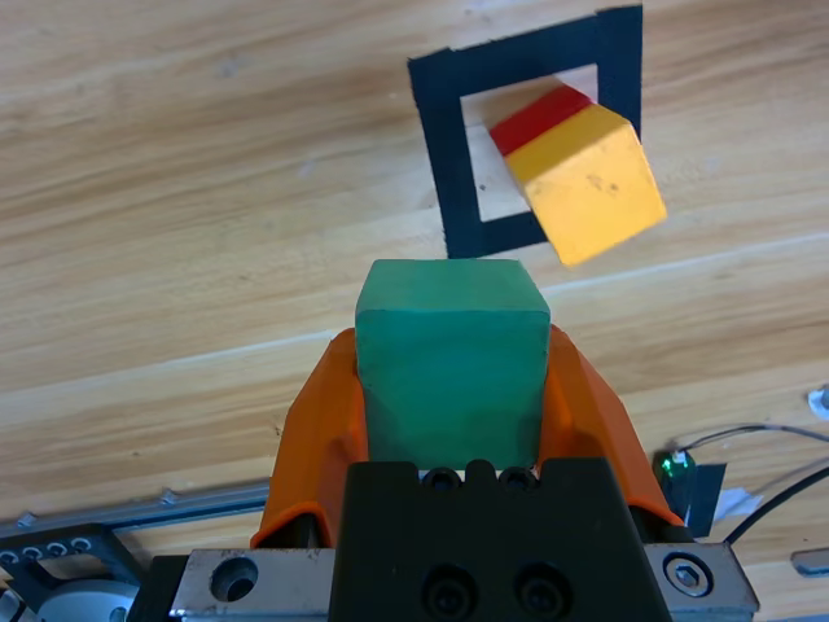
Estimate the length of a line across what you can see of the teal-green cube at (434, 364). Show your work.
Actual size ≈ 4.1 cm
Edges: (358, 364), (547, 364)
Size in the image = 547 − 358 = 189 px
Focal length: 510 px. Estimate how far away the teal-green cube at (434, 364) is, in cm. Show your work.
Distance = focal length × actual size / size in the image = 510 × 4.1 / 189 = 11.1 cm
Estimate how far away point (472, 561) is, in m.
0.07
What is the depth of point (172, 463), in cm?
35.9
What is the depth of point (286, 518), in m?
0.08
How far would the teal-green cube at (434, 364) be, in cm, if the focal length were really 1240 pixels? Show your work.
Distance = focal length × actual size / size in the image = 1240 × 4.1 / 189 = 26.9 cm
